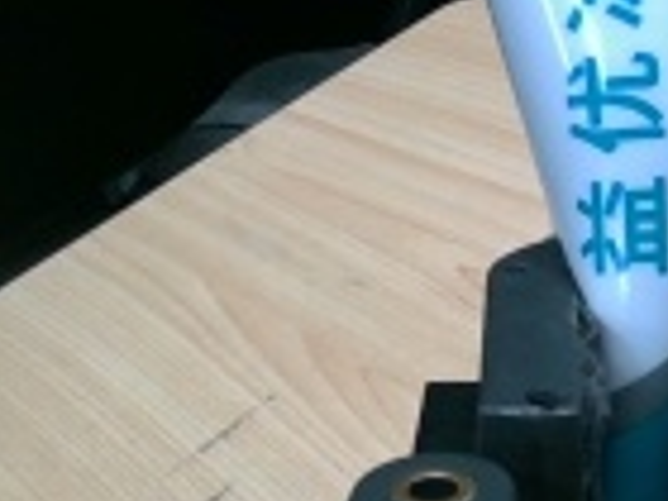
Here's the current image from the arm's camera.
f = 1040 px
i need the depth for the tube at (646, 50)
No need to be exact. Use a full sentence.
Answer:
The range from the camera to the tube at (646, 50) is 82 millimeters.
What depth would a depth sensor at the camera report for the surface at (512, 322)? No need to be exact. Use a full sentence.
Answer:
From where the picture was taken, the surface at (512, 322) is about 86 millimeters away.
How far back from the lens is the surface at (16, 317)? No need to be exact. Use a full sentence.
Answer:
From where the picture was taken, the surface at (16, 317) is about 427 millimeters away.
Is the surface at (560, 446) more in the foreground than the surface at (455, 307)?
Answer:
yes
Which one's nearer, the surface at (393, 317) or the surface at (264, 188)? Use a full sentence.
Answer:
The surface at (393, 317) and the surface at (264, 188) differ in depth, and the closer of them is the surface at (393, 317).
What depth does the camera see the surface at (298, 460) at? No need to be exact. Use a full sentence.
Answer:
The z-distance from the camera to the surface at (298, 460) is 321 millimeters.
